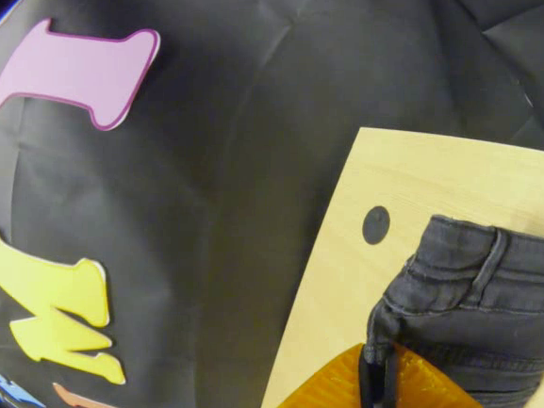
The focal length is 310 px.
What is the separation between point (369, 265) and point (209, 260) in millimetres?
253

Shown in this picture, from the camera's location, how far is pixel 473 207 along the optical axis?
0.250m

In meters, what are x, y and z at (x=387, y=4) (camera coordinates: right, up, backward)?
(0.168, 0.426, -0.417)

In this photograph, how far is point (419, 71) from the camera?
46.5 cm

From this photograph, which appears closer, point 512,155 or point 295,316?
point 512,155

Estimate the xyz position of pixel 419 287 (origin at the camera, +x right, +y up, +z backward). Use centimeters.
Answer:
(6.8, -4.6, -12.6)

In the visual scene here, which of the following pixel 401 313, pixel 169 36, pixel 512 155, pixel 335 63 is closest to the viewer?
pixel 401 313

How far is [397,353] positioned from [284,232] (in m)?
0.412

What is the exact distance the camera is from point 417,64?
0.460m

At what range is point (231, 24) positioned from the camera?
15.51 inches

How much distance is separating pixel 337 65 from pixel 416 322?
18.83 inches

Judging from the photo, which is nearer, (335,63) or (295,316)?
(335,63)

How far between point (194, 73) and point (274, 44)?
0.443ft

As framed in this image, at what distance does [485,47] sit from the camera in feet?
1.617

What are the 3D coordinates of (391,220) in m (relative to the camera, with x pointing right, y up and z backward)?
(0.154, -0.023, -0.367)

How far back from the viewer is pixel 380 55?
458mm

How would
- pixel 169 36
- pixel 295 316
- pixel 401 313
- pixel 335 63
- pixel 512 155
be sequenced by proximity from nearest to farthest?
1. pixel 401 313
2. pixel 512 155
3. pixel 169 36
4. pixel 335 63
5. pixel 295 316

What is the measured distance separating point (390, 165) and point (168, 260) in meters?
0.375

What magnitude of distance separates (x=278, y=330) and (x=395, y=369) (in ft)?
1.735

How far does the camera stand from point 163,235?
445mm

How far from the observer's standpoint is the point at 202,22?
1.245 feet

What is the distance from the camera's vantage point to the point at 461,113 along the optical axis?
0.517m
